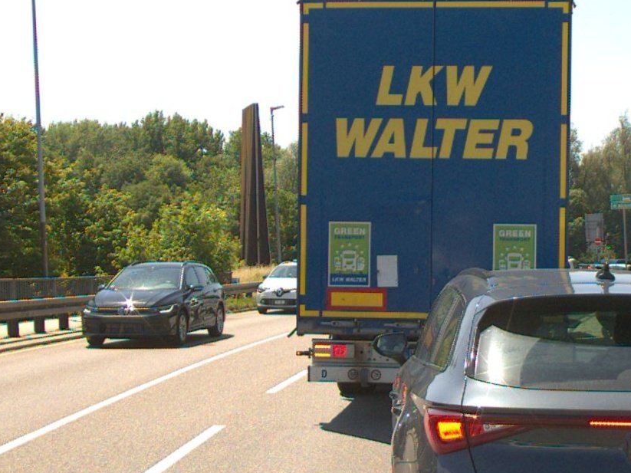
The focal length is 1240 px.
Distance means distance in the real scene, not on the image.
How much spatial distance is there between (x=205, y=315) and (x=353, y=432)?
1279 cm

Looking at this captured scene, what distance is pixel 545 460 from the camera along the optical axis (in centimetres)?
419

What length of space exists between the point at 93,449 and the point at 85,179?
3915cm

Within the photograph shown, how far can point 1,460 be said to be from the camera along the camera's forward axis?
30.9ft

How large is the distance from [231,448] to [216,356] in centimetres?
983

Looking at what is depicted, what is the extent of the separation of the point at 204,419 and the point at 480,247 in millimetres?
3055

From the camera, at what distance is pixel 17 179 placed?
34766 mm

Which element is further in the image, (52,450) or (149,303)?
(149,303)

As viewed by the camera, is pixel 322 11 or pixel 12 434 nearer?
pixel 12 434

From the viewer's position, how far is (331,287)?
11488 millimetres

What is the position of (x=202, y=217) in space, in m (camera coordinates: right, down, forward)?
(-4.06, -0.67, 44.99)

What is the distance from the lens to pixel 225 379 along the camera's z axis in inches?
632

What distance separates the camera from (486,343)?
181 inches

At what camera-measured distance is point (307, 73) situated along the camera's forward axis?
11.8m

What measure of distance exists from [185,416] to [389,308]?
230cm

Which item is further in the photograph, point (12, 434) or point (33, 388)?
point (33, 388)

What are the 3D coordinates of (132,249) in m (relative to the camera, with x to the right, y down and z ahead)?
(-6.28, 0.44, 42.95)

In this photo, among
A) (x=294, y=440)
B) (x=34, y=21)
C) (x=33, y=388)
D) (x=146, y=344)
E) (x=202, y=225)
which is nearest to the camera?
(x=294, y=440)

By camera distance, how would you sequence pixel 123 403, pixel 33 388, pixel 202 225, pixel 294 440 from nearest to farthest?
pixel 294 440 → pixel 123 403 → pixel 33 388 → pixel 202 225

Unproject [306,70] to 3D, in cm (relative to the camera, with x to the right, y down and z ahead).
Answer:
(-8, -149, 1175)

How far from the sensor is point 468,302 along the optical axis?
543 centimetres

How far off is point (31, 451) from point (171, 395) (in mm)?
4024

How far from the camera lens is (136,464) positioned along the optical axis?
9312mm
